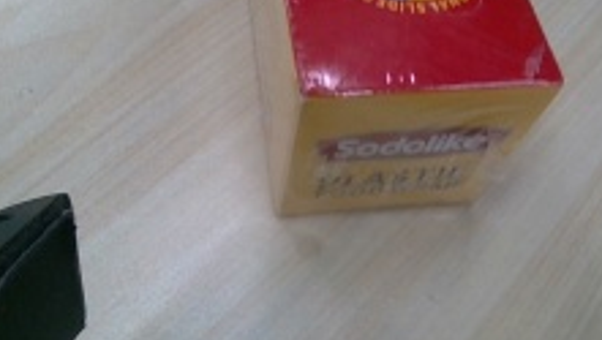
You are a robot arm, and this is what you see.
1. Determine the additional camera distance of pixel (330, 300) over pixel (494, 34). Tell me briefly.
My estimate is 2.6 centimetres.
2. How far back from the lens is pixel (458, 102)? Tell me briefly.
Estimated at 11.3 centimetres.
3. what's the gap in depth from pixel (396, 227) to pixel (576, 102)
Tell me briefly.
About 2.9 centimetres further away.
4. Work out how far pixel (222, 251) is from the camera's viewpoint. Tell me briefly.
Estimated at 14.4 centimetres.
